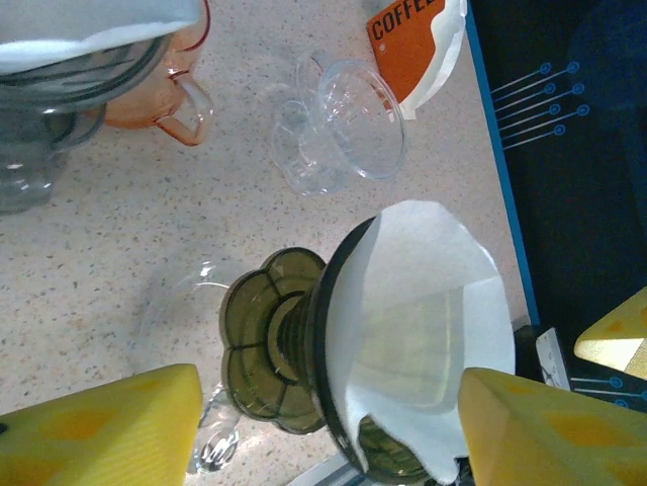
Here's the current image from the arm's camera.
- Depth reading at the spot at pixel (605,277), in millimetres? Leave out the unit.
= 634
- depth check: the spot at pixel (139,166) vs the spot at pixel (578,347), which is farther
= spot at pixel (139,166)
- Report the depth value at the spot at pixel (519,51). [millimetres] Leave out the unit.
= 698
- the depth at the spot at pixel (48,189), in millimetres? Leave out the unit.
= 242
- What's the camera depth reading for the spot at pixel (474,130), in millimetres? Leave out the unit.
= 651
